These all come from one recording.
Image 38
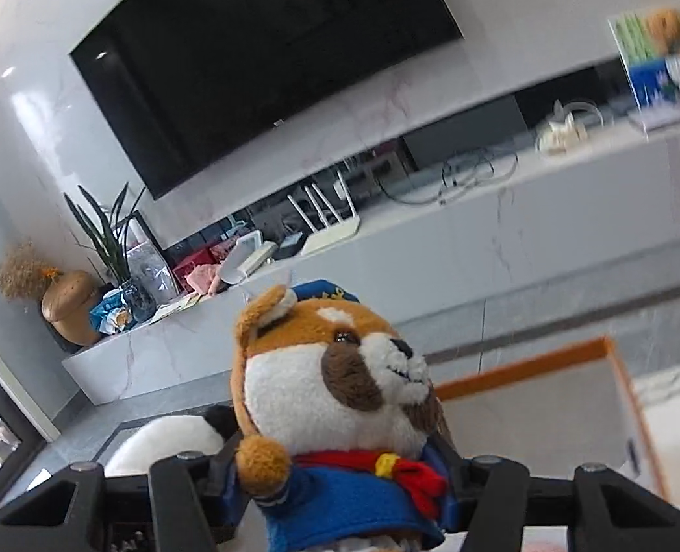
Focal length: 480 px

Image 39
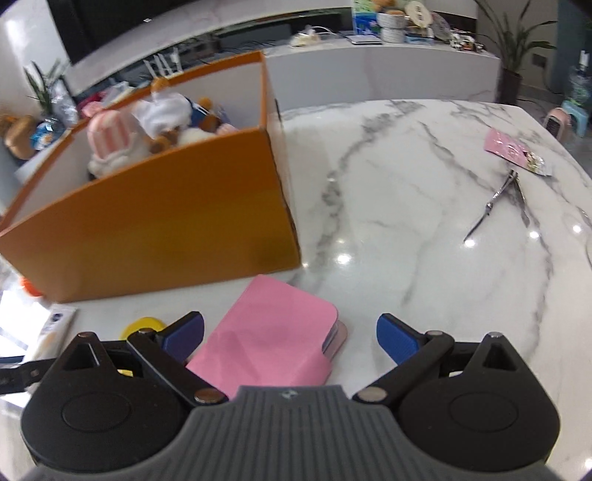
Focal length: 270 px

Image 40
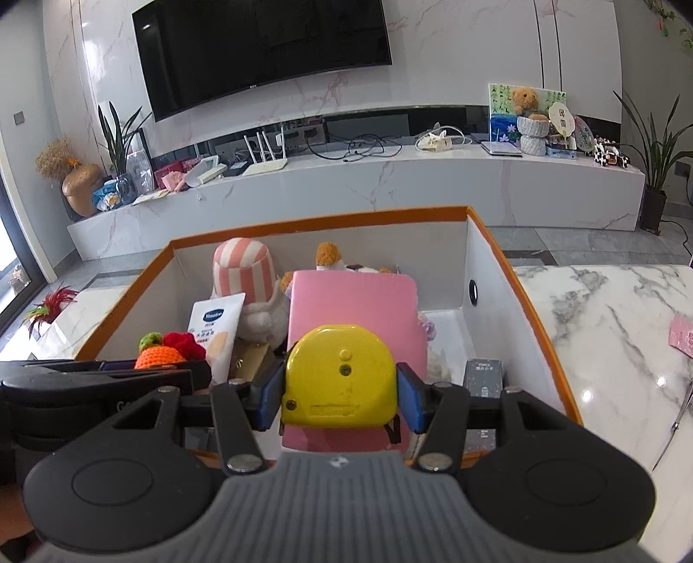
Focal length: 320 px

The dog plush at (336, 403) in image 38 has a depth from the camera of 0.11 m.
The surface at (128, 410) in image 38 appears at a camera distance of 1.98 m.
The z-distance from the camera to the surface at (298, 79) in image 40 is 1.22 m.
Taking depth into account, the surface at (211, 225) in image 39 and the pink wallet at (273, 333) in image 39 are 0.07 m apart.
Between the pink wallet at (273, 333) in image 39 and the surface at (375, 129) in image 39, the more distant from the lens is the surface at (375, 129) in image 39.
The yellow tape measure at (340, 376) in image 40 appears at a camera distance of 0.12 m.
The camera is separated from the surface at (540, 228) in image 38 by 1.21 m.
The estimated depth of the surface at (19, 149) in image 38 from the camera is 1.96 m.
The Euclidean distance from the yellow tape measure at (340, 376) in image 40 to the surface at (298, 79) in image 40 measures 1.49 m.
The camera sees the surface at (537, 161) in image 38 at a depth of 1.21 m.
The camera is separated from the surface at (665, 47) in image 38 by 1.01 m.
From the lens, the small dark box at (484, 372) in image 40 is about 0.19 m away.
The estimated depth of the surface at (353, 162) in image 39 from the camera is 0.28 m.
